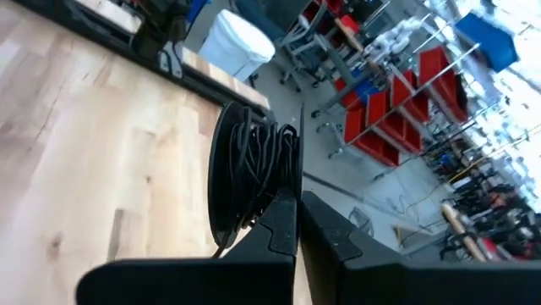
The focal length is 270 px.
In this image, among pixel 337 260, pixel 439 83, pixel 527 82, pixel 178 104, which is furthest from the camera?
pixel 527 82

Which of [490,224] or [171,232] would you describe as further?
[490,224]

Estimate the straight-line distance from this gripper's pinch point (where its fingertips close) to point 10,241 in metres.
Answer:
0.31

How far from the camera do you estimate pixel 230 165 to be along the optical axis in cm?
11.8

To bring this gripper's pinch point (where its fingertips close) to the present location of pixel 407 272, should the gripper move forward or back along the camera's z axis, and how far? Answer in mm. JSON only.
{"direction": "back", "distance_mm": 72}

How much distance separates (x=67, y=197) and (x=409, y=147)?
3.75m

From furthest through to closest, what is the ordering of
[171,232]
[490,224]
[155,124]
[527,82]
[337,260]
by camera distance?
1. [527,82]
2. [490,224]
3. [155,124]
4. [171,232]
5. [337,260]

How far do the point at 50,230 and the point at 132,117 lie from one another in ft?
0.73

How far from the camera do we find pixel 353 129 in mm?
3181

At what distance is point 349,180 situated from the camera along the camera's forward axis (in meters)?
3.23

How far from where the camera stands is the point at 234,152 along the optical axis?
0.12 m

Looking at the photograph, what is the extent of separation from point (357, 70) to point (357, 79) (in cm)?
23.7

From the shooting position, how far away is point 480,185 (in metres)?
4.44

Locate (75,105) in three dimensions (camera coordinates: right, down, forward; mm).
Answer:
(-286, -70, 394)

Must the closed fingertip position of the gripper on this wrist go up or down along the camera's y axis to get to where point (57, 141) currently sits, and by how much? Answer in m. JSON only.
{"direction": "up", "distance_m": 0.034}

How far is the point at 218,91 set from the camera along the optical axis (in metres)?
0.68

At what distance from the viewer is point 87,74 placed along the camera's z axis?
443 millimetres

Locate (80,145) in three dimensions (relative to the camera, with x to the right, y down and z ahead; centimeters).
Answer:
(-25.8, -1.2, 36.4)

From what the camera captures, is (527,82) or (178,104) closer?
(178,104)

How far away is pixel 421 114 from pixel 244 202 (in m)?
3.41

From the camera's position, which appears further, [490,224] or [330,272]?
[490,224]

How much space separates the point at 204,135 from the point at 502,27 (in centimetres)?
310.7

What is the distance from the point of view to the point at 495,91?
3.09 meters

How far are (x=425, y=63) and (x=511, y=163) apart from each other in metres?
2.68

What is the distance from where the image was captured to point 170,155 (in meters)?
0.47

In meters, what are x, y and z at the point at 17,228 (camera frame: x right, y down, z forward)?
(-0.253, 0.074, 0.269)

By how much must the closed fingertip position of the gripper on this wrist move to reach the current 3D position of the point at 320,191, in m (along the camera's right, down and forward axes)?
(0.447, 0.329, 2.449)
